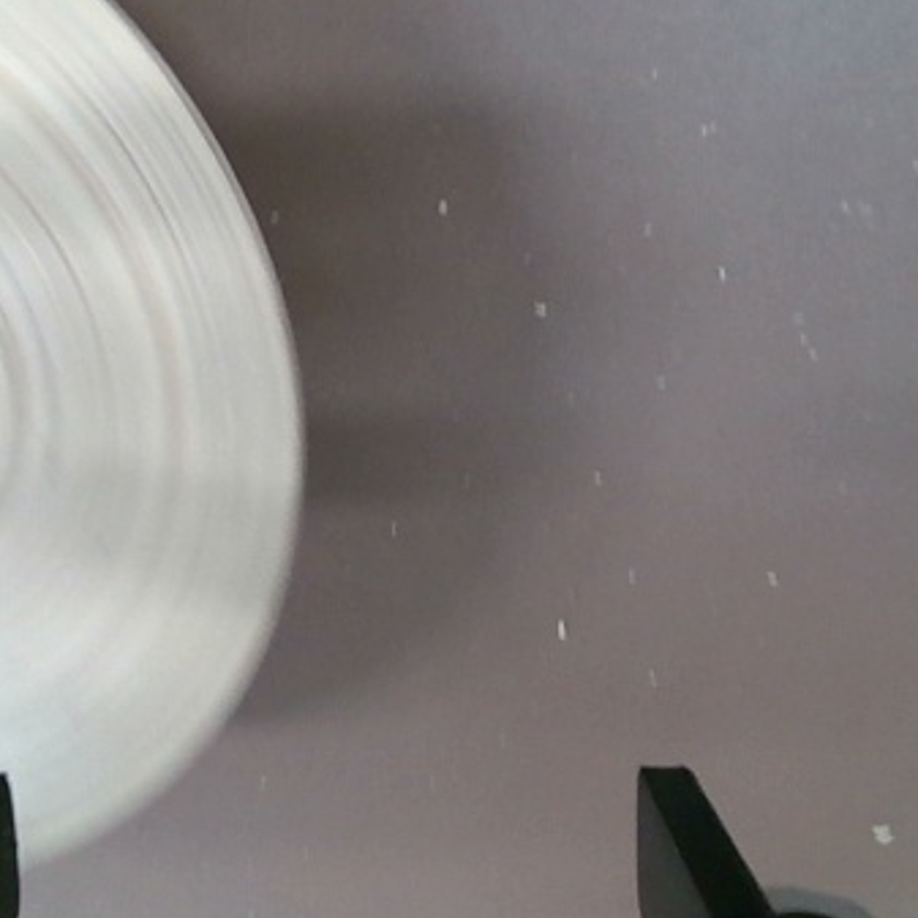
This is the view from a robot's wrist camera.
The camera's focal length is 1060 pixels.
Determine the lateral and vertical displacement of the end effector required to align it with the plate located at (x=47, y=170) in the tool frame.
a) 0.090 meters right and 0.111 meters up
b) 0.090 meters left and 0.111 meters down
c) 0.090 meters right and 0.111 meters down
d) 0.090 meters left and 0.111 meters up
d) 0.090 meters left and 0.111 meters up

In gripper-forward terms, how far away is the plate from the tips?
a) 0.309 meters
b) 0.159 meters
b) 0.159 meters

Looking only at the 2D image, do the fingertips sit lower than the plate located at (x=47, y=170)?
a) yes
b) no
a) yes

